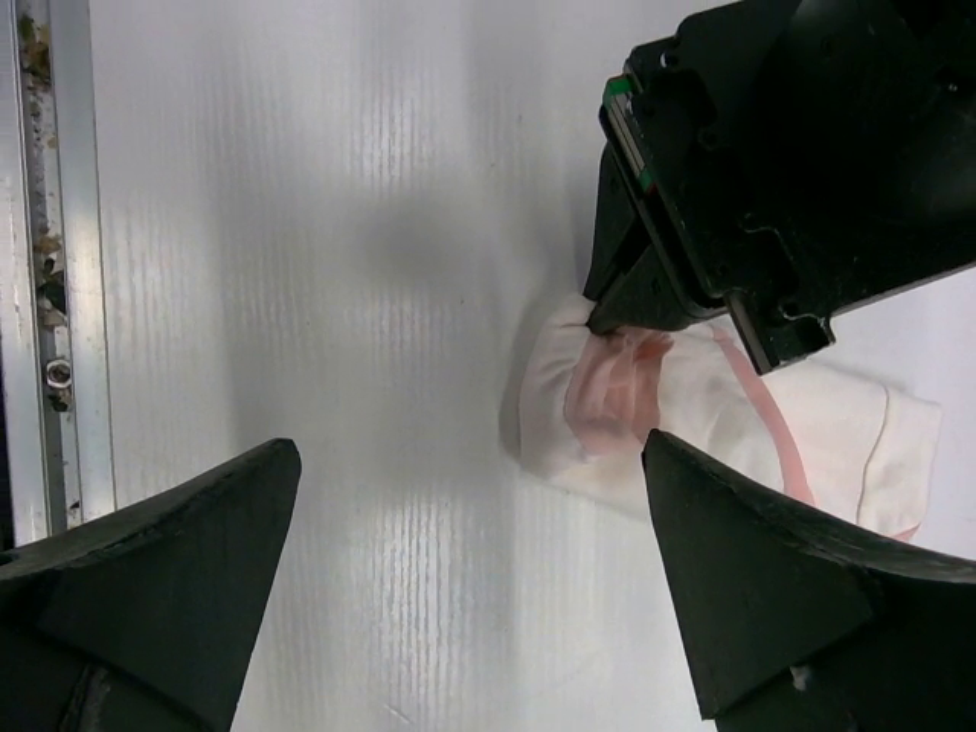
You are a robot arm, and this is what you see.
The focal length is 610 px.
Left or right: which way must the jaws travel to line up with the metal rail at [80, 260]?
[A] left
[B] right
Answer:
[A]
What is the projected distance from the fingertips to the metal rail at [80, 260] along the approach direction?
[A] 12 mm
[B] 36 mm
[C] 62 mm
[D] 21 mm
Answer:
[C]
